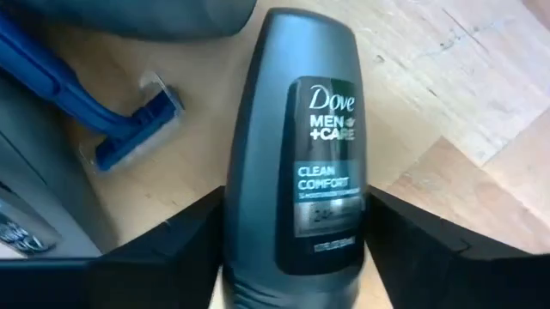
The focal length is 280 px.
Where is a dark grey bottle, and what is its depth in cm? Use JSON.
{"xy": [295, 202], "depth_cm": 7.7}
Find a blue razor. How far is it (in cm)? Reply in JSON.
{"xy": [29, 61], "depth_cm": 7.7}
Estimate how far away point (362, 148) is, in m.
0.09
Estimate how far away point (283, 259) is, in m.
0.08
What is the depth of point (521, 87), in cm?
9.2
